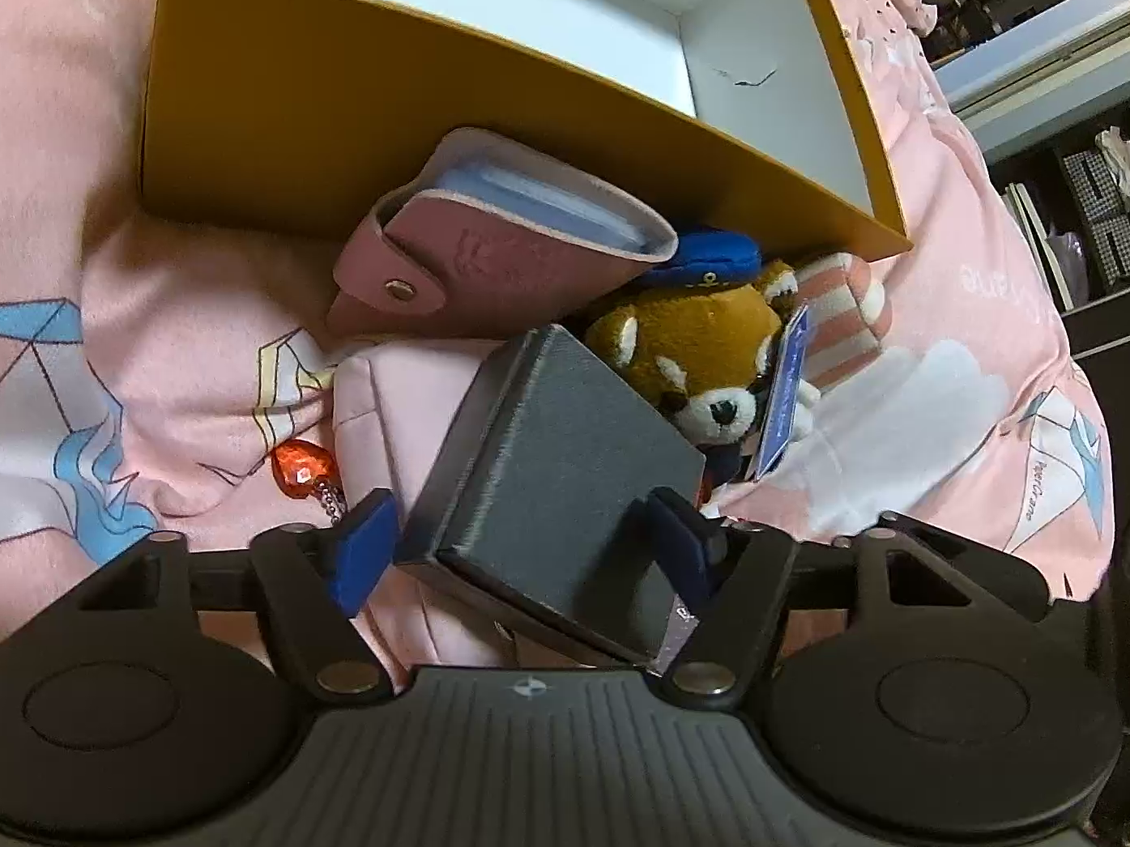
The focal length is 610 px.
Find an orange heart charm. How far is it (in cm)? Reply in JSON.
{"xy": [304, 468], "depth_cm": 17.0}
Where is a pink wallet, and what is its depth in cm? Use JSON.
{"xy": [501, 244], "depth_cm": 15.0}
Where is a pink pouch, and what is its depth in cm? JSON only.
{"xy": [396, 400], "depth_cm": 16.3}
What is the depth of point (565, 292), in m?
0.172
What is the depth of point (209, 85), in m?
0.111
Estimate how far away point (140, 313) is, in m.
0.142
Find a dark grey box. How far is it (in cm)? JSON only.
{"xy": [567, 464], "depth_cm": 14.3}
